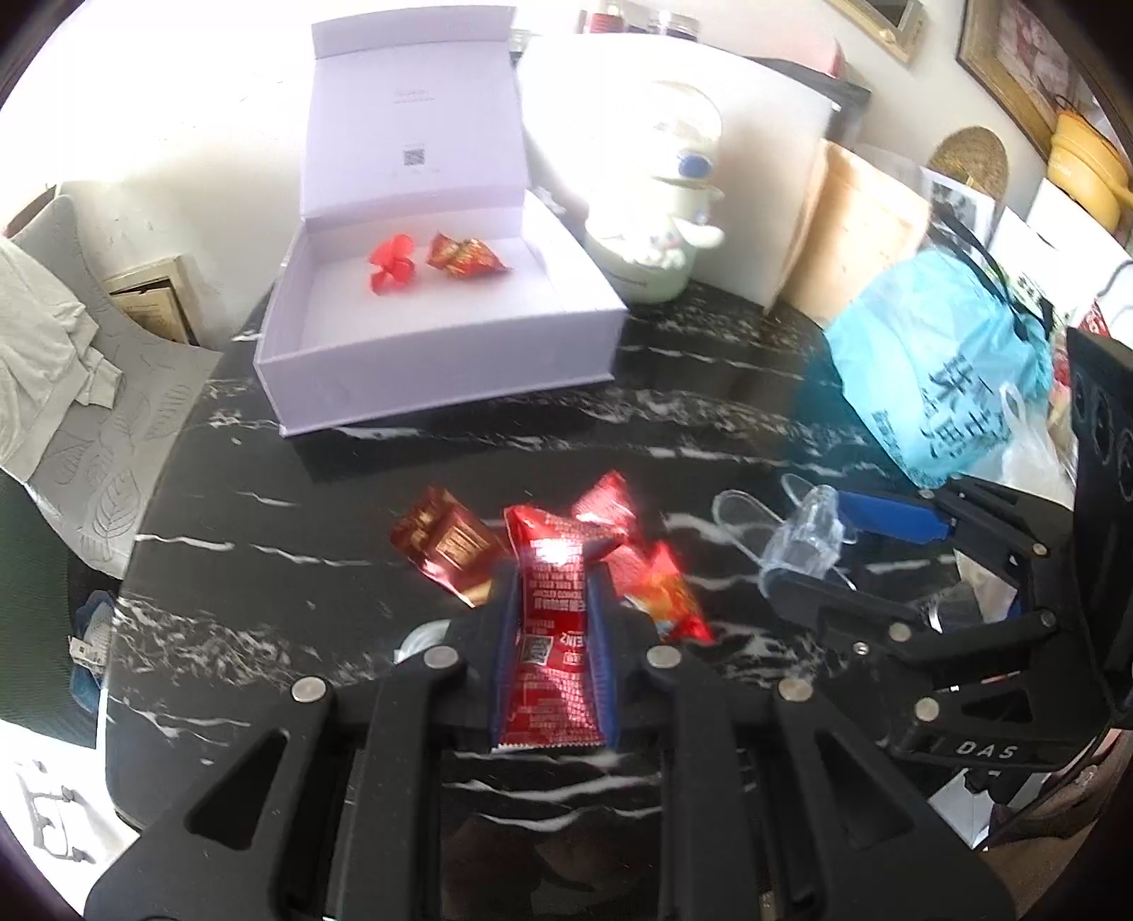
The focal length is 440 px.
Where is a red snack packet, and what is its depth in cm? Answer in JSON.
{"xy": [442, 538], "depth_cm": 20.2}
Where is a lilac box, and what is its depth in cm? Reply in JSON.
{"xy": [415, 132], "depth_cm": 32.7}
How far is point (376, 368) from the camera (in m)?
0.23
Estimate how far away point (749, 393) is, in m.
0.31
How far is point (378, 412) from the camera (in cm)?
25.4
